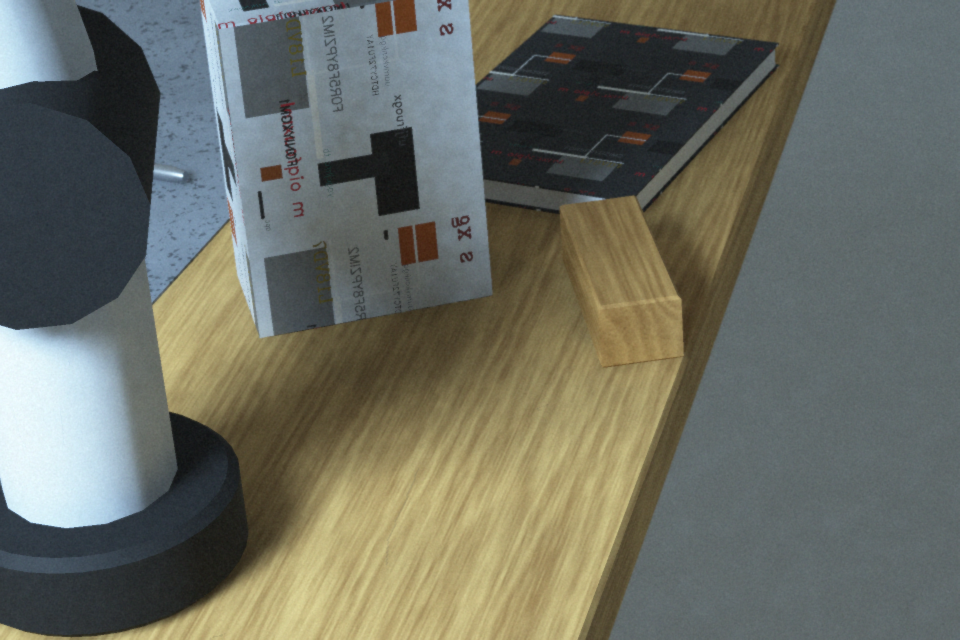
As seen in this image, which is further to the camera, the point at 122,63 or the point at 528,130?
the point at 528,130

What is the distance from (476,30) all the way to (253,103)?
1.147 ft

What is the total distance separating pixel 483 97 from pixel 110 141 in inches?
18.16

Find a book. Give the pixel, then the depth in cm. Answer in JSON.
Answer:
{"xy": [608, 109], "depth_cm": 128.4}

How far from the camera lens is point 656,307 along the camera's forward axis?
3.551 feet

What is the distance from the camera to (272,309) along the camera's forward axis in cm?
113.1

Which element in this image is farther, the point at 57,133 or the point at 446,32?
the point at 446,32

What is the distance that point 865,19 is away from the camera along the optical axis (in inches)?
132.31

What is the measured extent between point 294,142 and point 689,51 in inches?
12.18

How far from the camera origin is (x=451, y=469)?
1.035 meters

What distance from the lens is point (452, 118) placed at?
1.110 m

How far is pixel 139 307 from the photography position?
93.4cm

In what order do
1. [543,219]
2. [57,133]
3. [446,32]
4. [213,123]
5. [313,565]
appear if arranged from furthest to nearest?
[213,123], [543,219], [446,32], [313,565], [57,133]

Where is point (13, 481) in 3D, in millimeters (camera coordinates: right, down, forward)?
(-170, 59, 957)

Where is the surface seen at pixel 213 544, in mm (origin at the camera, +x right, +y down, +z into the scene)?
(-98, 82, 962)

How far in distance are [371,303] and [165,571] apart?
0.746 ft

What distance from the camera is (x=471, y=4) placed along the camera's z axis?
1.447 meters

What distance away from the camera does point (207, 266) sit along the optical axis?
1200 mm
